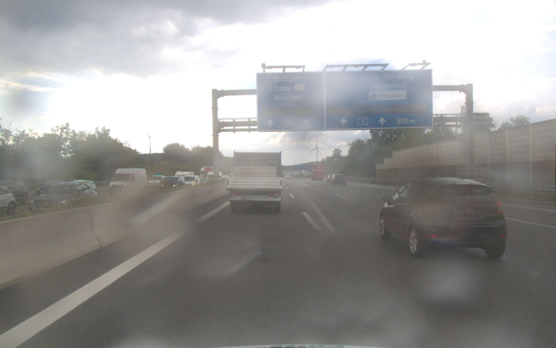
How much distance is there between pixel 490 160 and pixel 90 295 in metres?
47.8

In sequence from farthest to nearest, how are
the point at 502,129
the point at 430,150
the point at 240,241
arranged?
the point at 430,150 > the point at 502,129 > the point at 240,241

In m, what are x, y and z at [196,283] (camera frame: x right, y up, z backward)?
(-1.21, -1.50, -6.57)

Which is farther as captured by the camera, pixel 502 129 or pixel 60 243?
pixel 502 129

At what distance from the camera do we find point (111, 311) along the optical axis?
5300 mm

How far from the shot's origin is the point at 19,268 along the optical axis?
6604 millimetres

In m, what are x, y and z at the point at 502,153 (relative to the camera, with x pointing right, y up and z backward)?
(21.14, 1.62, -44.96)

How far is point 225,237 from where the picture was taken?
11315 mm

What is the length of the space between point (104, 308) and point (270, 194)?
10619mm

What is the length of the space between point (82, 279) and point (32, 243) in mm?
1077

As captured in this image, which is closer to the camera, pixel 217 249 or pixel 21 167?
pixel 217 249

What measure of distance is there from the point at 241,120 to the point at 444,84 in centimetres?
1974

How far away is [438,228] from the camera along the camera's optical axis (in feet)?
23.5

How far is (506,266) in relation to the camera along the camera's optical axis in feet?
24.6

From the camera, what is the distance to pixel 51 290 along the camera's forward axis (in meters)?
6.03

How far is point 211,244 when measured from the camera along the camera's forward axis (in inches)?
403

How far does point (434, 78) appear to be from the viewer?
149 feet

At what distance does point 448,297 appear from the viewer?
609cm

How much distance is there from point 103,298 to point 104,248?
3861 millimetres

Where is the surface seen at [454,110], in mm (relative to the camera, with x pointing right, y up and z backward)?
(16352, 5485, -44475)

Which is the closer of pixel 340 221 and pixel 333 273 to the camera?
pixel 333 273

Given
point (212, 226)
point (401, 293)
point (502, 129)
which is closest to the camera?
point (401, 293)

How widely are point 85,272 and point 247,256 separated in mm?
2876
